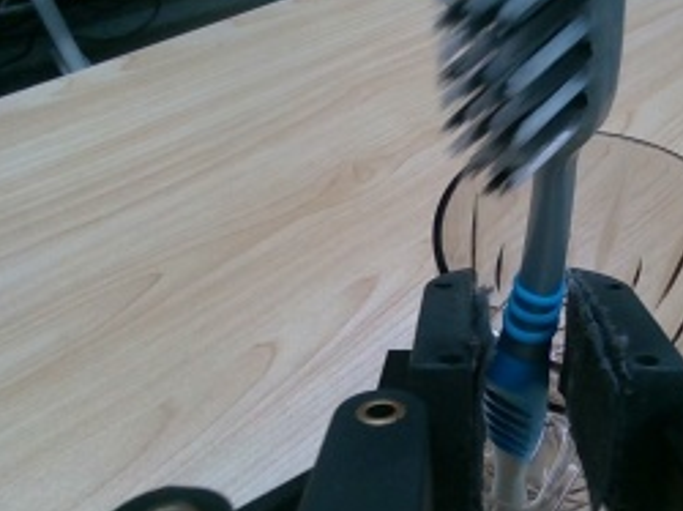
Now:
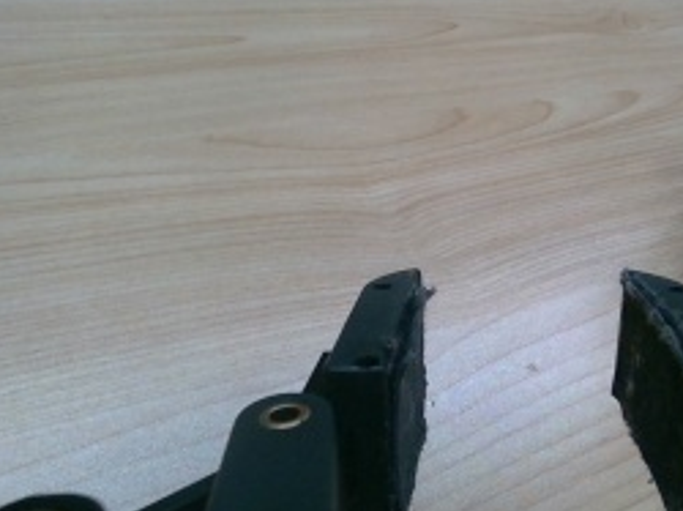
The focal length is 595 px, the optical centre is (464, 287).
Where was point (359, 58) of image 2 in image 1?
[44, 382]
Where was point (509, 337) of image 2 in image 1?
out of view
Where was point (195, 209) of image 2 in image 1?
out of view
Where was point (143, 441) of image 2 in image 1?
out of view
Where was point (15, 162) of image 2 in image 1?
out of view
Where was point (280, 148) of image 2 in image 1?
out of view
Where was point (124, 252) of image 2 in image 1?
out of view
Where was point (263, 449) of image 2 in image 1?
on the gripper
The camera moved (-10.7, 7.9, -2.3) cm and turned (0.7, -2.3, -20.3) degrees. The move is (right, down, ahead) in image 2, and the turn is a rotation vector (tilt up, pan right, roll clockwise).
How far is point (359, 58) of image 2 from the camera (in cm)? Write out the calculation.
Match in image 1: (44, 382)
Lens distortion: small
Corrected for the turn = (44, 382) rotated by (-0.7, 2.3, 20.3) degrees = (70, 243)
Disparity in x = 70 - 359 = -289 px
Pixels from centre = 70 - 464 = -394 px
Depth = (focal length · move right - pixels from centre · move ahead) / disparity = (595 · (-10.7) - (-394) · (-2.3)) / (-289) = (-6366.5 - 906.2) / (-289) = -7272.7 / (-289) = 25.2 cm
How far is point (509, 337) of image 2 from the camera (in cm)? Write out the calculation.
Match in image 1: out of view, so can't triangulate
Estimated depth ≈ 18.3 cm
